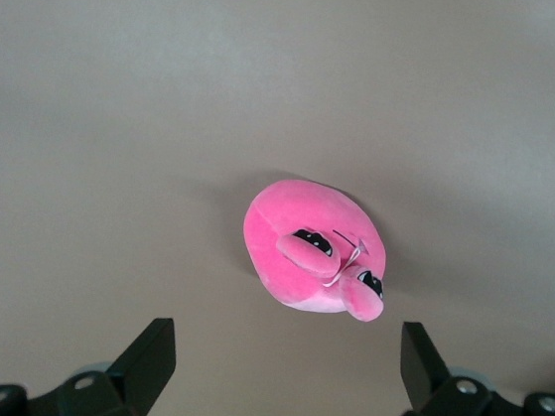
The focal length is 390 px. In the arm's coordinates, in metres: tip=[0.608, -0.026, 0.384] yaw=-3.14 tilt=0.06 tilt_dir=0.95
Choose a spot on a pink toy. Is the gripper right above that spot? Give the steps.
Pink toy: pixel (313, 242)
Spot straight below the gripper: (309, 233)
Error right in the picture ≈ 0.003 m
Error up in the picture ≈ -0.007 m
Picture right, in the arm's axes = (cos(yaw), sin(yaw)) = (cos(-3.14), sin(-3.14)) = (-1.000, -0.002)
Picture up, in the arm's axes = (-sin(yaw), cos(yaw)) = (0.002, -1.000)
Move = error right * picture right + error up * picture up = 0.003 * (-1.000, -0.002) + (-0.007) * (0.002, -1.000) = (-0.003, 0.007) m
Target = tip + move = (0.608, -0.026) + (-0.003, 0.007) = (0.605, -0.019) m
Distance to move = sqrt((-0.003)^2 + 0.007^2) = 0.008 m
Lined up (within 0.02 m)? 0.008 < 0.02, so yes
